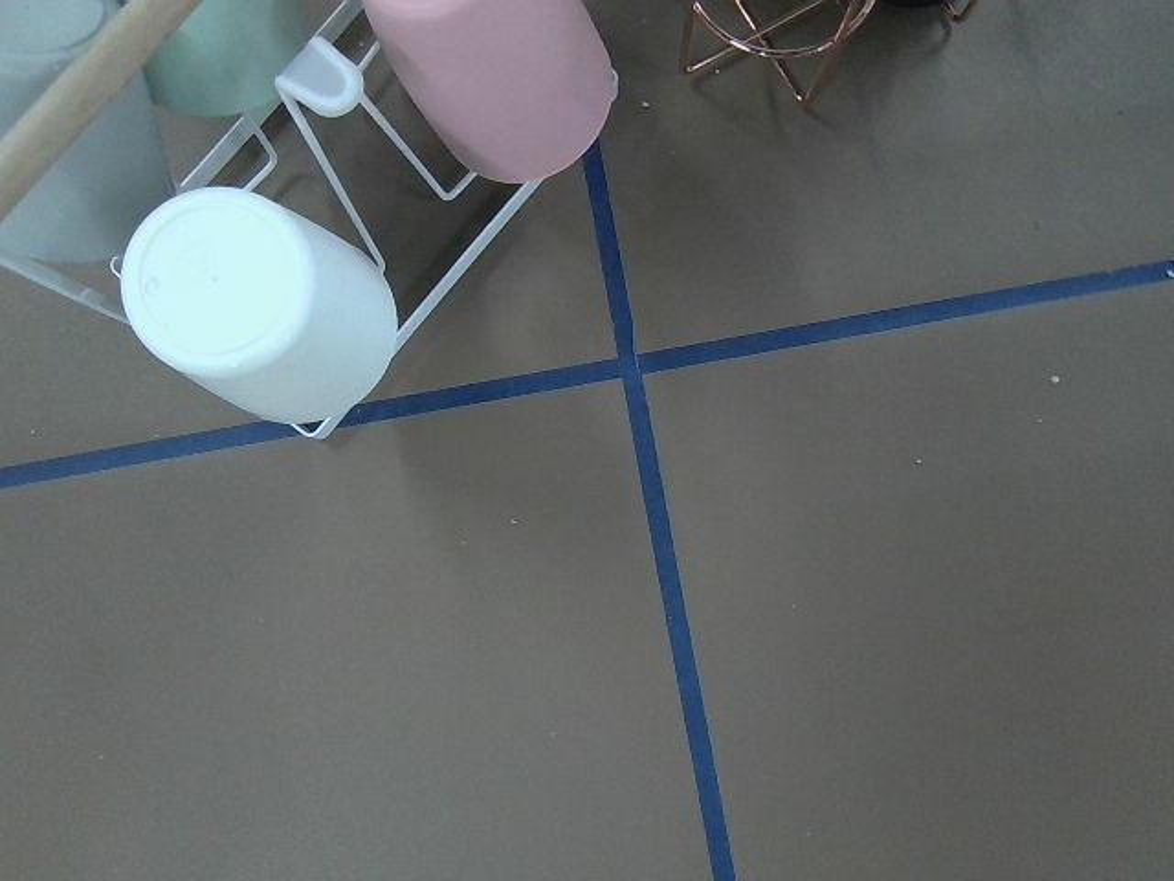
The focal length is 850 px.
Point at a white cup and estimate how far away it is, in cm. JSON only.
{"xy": [246, 294], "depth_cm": 25.5}
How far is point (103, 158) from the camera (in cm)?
30.4
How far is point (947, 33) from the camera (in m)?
0.423
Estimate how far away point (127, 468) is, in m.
0.412
